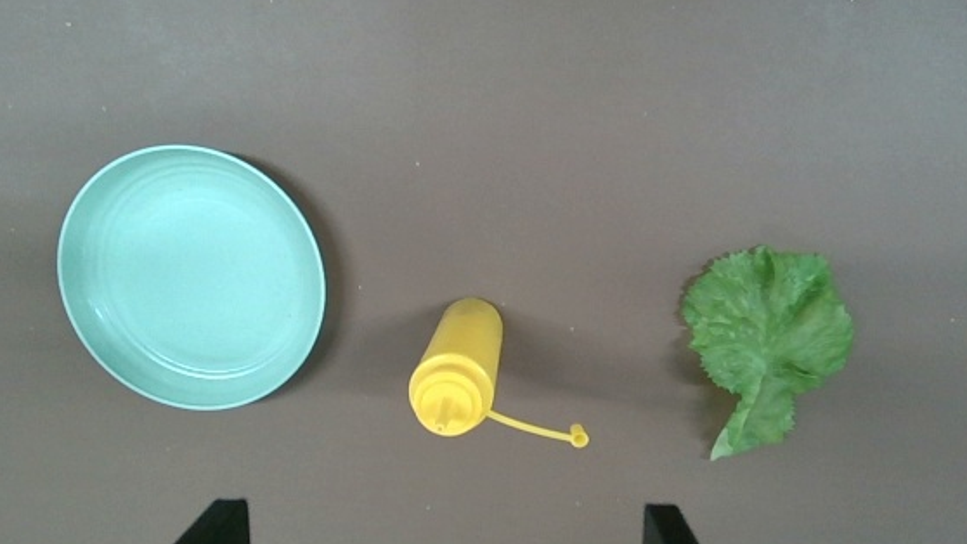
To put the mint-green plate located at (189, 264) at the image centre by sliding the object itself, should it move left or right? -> Right.
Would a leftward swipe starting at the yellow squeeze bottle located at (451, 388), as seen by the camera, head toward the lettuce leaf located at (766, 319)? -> No.
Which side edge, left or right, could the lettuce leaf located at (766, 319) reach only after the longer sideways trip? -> Left.
